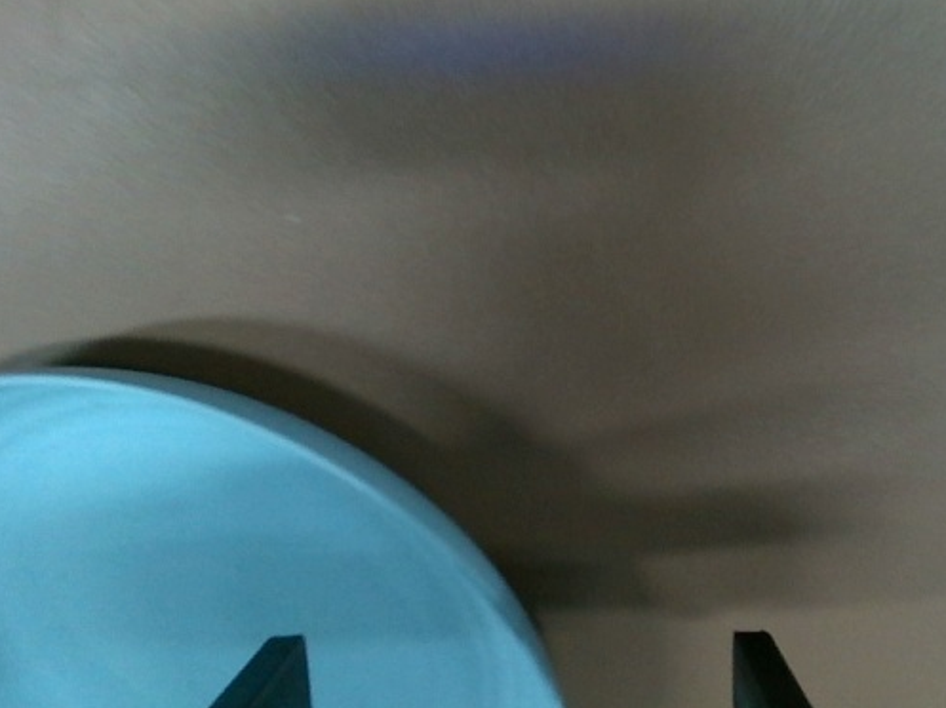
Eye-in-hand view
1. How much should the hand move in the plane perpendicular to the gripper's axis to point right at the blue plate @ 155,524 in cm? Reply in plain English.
I'd say 9.6 centimeters to the left and 1.9 centimeters up.
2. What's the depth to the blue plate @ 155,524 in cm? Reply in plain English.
About 18.7 centimeters.
